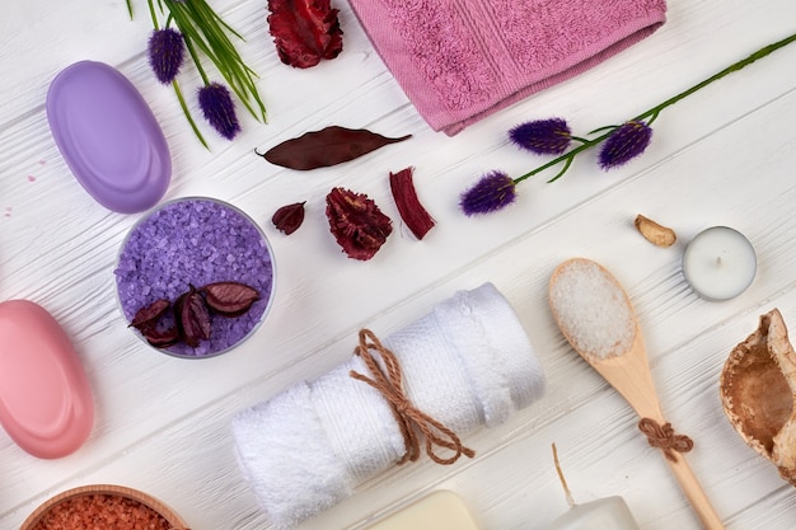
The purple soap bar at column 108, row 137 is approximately five centimetres in width.
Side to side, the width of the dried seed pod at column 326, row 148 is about two centimetres.
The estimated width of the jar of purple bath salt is eight centimetres.
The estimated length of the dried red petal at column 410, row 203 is four centimetres.
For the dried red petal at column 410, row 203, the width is one centimetre.
